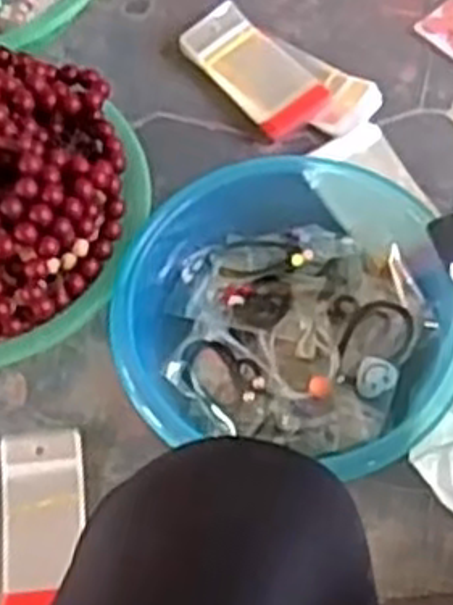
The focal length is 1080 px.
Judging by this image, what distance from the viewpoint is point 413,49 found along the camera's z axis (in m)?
0.871

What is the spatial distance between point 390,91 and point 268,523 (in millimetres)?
490

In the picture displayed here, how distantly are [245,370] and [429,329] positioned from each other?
0.128 meters

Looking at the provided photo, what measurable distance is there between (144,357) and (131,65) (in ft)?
0.945

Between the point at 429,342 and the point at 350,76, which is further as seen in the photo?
the point at 350,76

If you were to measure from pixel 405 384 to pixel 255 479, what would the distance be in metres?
0.273

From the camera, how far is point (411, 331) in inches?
28.26

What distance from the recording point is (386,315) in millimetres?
722

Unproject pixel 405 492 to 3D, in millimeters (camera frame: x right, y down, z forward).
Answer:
(117, 124, 693)

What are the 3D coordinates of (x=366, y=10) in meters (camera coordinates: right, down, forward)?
(0.115, -0.238, 0.890)

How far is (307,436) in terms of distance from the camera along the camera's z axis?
68.6cm

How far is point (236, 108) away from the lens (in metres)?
0.842

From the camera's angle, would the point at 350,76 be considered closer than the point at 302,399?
No

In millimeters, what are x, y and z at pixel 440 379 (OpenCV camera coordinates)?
(136, 49, 672)

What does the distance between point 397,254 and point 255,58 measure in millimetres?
211

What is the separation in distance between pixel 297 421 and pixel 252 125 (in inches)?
10.27

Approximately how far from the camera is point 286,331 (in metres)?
0.708

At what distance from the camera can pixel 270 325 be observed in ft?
2.333

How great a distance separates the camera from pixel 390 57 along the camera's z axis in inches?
34.16

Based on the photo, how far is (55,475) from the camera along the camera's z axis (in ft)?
2.325
